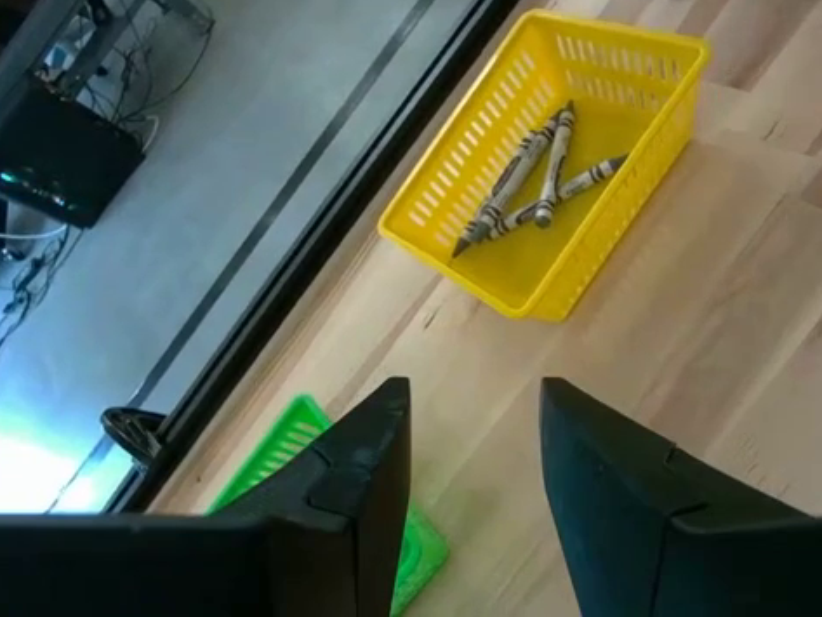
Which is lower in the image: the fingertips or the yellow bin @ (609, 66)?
The fingertips are lower in the image.
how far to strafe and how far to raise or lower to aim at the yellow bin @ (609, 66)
0.085 m right and 0.075 m up should do it.
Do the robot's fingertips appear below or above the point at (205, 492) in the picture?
The robot's fingertips appear above the point at (205, 492) in the picture.
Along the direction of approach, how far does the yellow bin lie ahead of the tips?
0.229 m.
